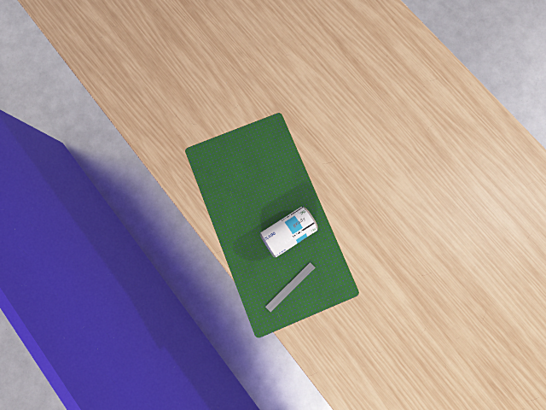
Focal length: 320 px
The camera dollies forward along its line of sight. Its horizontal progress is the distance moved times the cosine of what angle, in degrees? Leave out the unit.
81
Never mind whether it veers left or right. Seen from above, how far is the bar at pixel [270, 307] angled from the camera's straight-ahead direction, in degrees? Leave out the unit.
46
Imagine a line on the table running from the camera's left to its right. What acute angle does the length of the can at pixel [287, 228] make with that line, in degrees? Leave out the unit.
33
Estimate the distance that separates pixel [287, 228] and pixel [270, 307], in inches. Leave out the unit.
7.6
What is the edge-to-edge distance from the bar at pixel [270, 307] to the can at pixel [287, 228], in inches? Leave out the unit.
2.3
